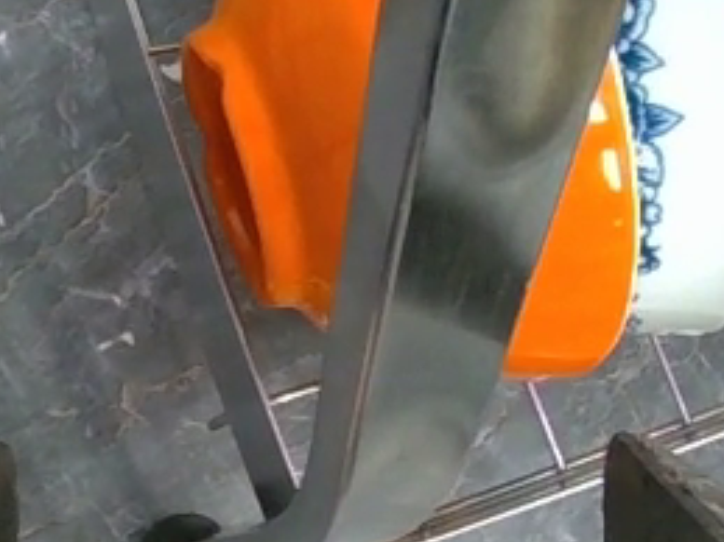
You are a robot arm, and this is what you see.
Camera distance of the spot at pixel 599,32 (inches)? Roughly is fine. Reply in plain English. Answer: The camera is separated from the spot at pixel 599,32 by 4 inches.
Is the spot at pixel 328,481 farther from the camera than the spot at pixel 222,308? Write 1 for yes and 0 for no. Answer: 0
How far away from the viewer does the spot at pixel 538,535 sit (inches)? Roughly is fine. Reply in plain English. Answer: From where the picture was taken, the spot at pixel 538,535 is about 13 inches away.
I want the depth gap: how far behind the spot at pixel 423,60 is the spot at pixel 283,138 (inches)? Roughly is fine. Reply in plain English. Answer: The spot at pixel 283,138 is farther from the camera than the spot at pixel 423,60 by 4 inches.
